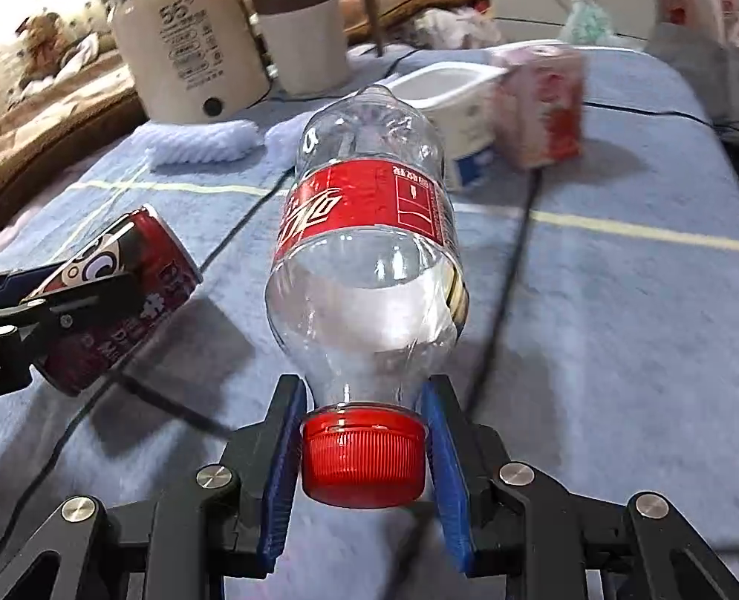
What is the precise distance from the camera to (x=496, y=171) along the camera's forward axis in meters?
0.258

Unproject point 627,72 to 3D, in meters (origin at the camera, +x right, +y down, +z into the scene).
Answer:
(0.241, -0.206, 0.335)

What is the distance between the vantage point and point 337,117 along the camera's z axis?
6.24 inches

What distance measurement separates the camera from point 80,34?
6.089ft

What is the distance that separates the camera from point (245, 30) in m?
0.398

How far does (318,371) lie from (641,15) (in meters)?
0.922

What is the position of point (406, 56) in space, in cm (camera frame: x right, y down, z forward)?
(4.0, -25.5, 43.3)

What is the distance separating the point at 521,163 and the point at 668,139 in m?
0.122

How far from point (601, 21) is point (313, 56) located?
656mm

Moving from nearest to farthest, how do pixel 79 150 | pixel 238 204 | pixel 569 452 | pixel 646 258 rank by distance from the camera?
pixel 569 452
pixel 646 258
pixel 238 204
pixel 79 150

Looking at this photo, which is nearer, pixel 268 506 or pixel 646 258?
pixel 268 506

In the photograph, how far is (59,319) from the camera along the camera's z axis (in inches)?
5.35

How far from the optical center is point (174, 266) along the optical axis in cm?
18.4

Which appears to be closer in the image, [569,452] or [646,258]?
[569,452]

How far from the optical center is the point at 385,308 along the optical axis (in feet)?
0.367

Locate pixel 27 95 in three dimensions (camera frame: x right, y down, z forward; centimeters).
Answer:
(-174.7, -101.9, 167.1)

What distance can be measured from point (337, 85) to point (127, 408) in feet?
1.157

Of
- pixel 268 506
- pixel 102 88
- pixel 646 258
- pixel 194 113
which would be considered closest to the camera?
pixel 268 506

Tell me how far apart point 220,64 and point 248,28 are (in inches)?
2.22

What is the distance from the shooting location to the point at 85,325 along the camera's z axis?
0.484 ft

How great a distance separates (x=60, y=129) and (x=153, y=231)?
18.99 inches

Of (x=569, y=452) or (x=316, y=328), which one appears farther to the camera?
(x=569, y=452)

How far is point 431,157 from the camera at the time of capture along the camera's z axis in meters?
0.156
